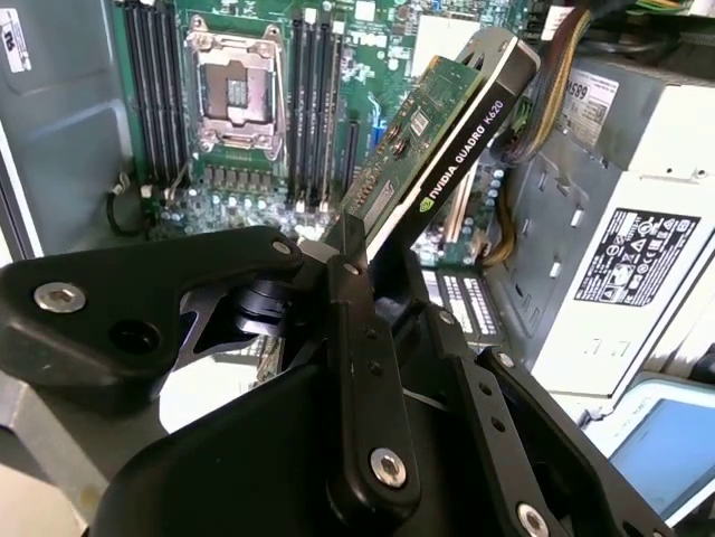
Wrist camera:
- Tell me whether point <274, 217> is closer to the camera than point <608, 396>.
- Nope
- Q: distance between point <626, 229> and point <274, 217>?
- 28.1 centimetres
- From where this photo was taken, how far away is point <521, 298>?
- 34.5 centimetres
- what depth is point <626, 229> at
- 25.3 centimetres
